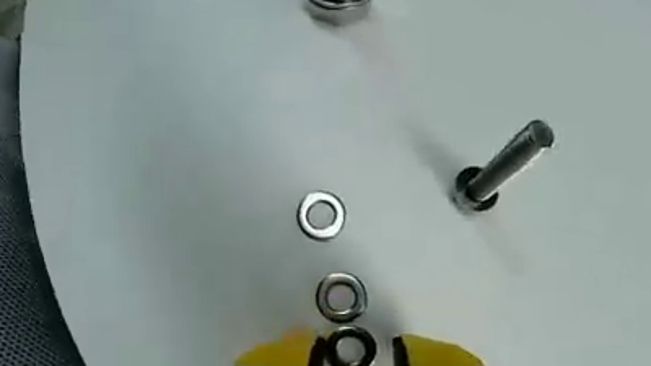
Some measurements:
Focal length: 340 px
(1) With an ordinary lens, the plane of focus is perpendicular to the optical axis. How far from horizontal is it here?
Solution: 18°
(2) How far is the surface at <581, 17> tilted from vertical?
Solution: 90°
